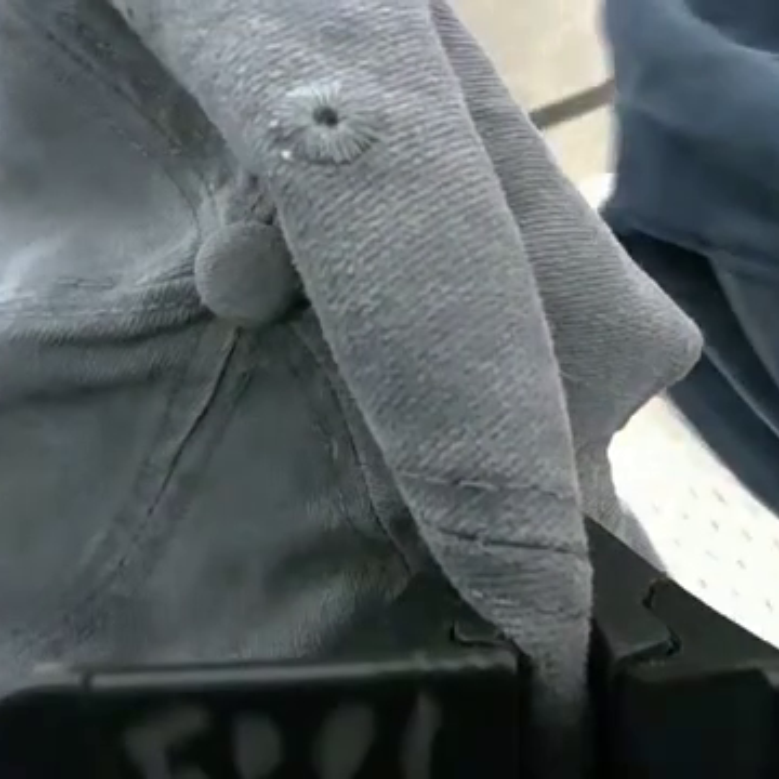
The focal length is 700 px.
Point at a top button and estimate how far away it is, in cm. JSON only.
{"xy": [245, 273], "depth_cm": 9.2}
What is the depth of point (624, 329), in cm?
10.2
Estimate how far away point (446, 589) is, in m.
0.07
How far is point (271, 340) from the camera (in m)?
0.10
